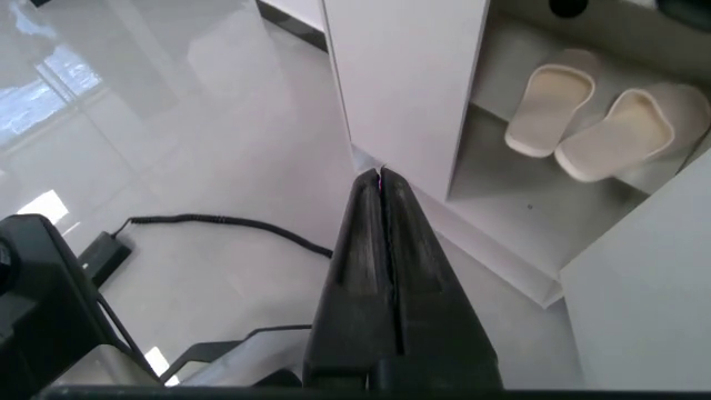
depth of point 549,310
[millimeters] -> 749 mm
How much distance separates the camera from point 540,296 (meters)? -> 0.74 m
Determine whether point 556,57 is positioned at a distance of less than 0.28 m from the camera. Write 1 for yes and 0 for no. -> 0
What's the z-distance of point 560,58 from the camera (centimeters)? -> 60 cm
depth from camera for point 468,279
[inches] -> 32 in
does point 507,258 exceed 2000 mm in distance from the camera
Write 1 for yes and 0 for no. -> 0
